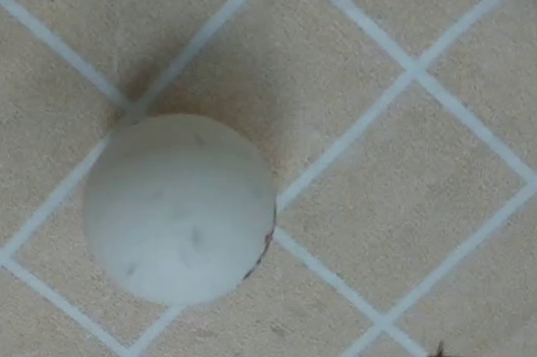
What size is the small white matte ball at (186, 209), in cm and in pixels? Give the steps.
Real span ≈ 3.7 cm
Endpoints: (84, 209), (275, 209)
Span in the image = 275 − 84 = 191 px
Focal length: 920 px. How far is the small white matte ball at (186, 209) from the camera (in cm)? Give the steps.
Distance = focal length × real span / span in the image = 920 × 3.7 / 191 = 17.8 cm
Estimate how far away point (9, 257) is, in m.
0.21
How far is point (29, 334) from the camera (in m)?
0.22
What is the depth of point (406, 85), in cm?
20.0
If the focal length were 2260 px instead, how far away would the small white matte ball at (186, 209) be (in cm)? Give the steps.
Distance = focal length × real span / span in the image = 2260 × 3.7 / 191 = 43.8 cm
